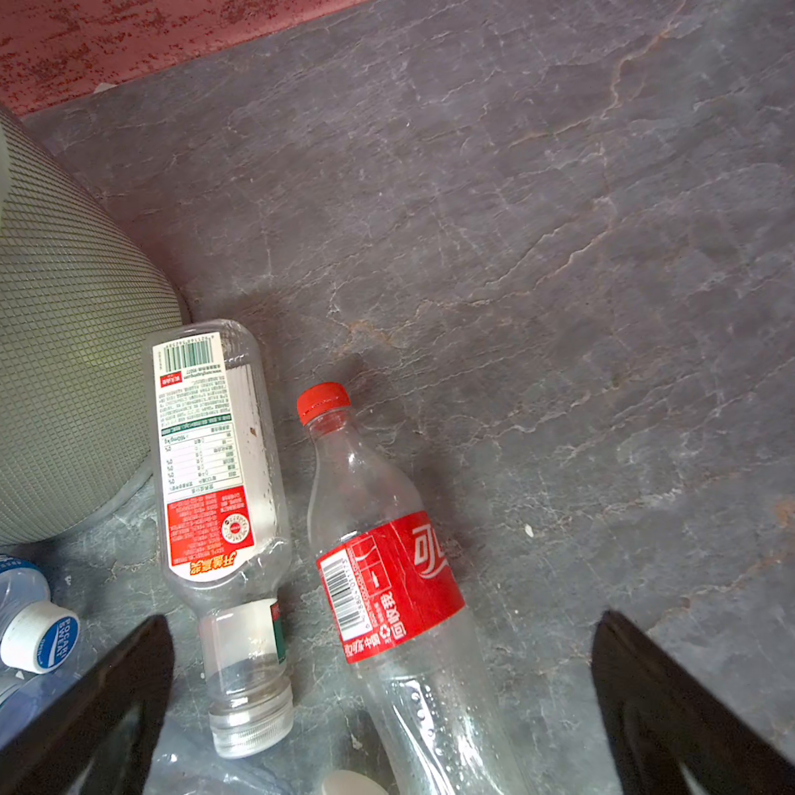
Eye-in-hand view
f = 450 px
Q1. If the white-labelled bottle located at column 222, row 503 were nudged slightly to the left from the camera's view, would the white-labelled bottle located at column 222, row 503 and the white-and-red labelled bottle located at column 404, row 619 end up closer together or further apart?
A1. further apart

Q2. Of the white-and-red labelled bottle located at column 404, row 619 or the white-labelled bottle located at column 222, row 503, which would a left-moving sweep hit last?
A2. the white-labelled bottle

